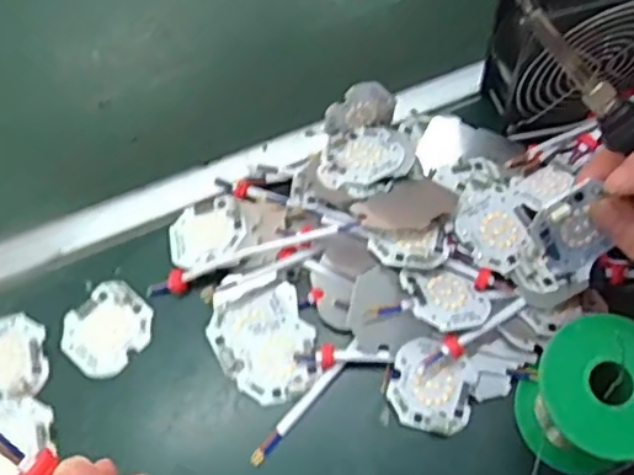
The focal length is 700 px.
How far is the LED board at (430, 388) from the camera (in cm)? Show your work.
Opposite edges: (429, 338), (429, 433)
Physical size ≈ 5.3 cm
Size in the image = 433 - 338 = 95 px
Depth = focal length · physical size / size in the image = 700 · 5.3 / 95 = 39.1 cm
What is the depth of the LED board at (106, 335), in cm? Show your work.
Opposite edges: (72, 363), (141, 296)
Physical size ≈ 5.6 cm
Size in the image = √((141 - 72)² + (363 - 296)²) = 96 px
Depth = focal length · physical size / size in the image = 700 · 5.6 / 96 = 40.8 cm
